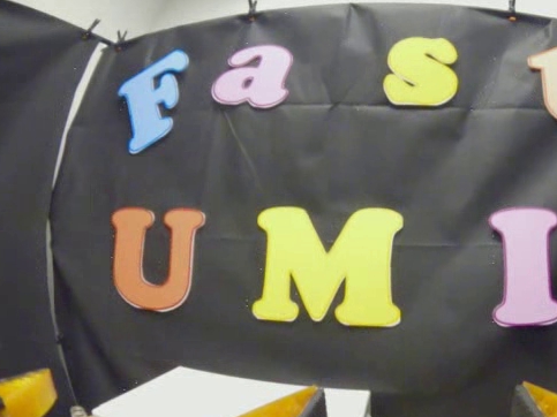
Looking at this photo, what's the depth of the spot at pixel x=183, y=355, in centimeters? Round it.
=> 94 cm
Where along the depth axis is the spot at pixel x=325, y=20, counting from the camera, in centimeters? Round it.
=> 103 cm
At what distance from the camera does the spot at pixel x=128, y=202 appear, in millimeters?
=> 1086 mm
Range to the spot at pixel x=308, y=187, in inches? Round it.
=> 36 in
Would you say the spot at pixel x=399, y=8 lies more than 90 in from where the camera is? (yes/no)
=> no
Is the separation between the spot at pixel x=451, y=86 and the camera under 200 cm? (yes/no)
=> yes
